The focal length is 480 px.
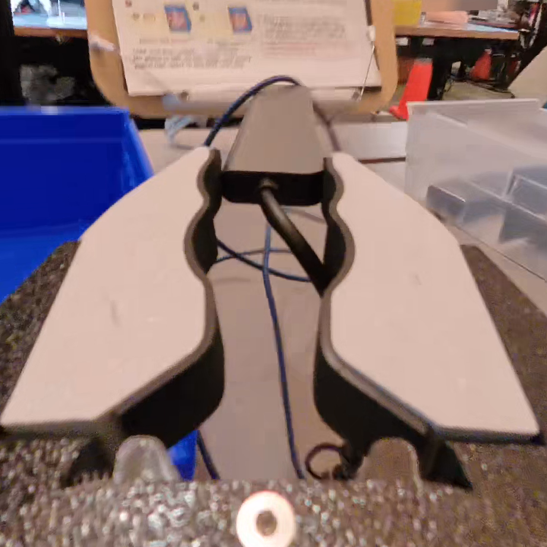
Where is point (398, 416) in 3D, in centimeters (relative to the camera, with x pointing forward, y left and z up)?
(6.9, -1.7, -1.8)

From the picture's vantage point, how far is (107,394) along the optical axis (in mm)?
69

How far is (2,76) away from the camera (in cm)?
73.2

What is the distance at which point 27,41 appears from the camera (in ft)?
4.859

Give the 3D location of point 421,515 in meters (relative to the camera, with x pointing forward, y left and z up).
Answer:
(0.055, -0.015, -0.024)

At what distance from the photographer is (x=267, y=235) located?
0.426 metres

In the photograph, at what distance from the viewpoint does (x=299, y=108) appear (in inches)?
6.22

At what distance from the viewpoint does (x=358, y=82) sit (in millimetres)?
505

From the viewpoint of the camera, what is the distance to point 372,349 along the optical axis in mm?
75

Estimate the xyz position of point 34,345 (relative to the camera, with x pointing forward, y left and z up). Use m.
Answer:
(0.074, 0.036, -0.010)

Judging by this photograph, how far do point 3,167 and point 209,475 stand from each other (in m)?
0.285

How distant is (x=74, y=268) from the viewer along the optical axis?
8.7cm

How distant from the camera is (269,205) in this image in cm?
12.1
